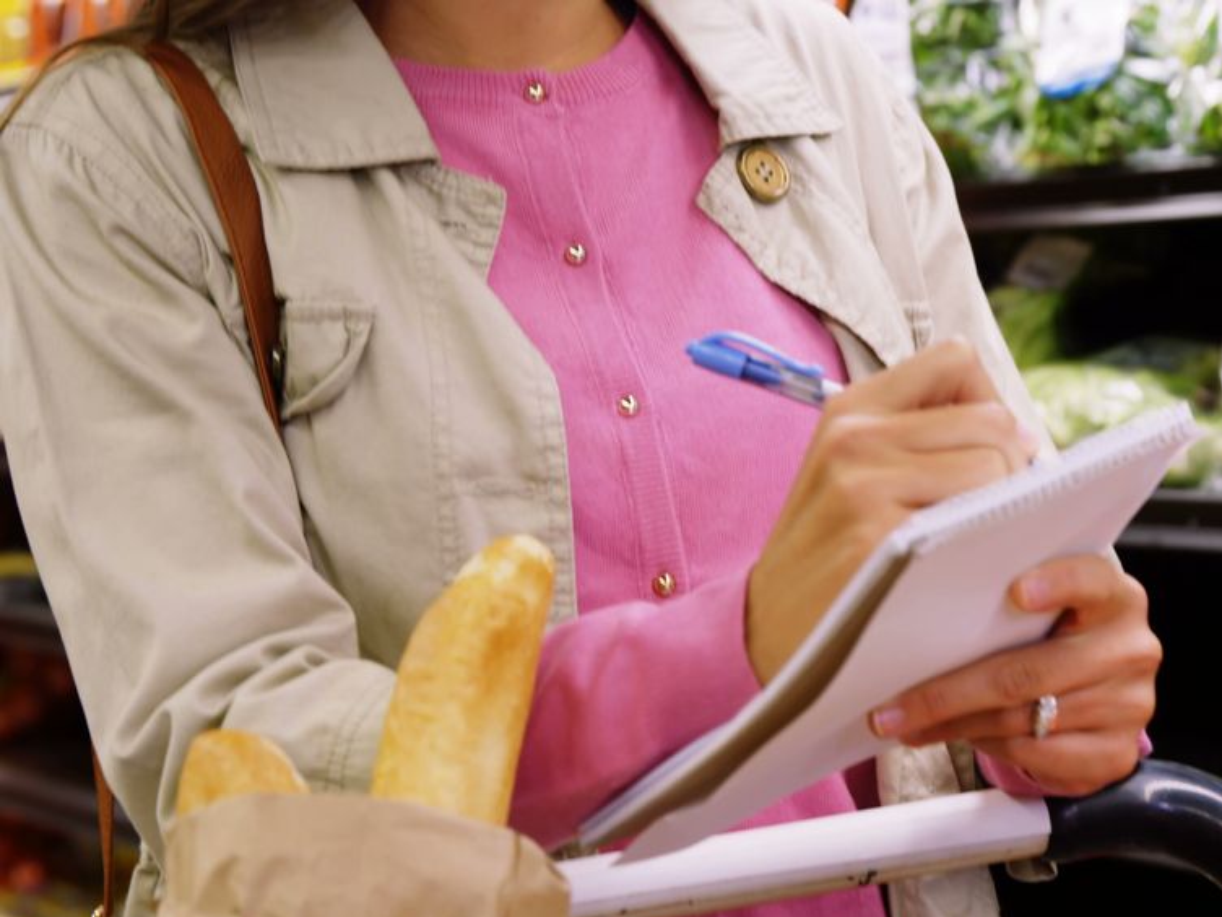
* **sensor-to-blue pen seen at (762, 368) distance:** 93 centimeters.
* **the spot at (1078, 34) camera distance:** 212 centimeters.
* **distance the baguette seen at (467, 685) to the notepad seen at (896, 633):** 15 centimeters.
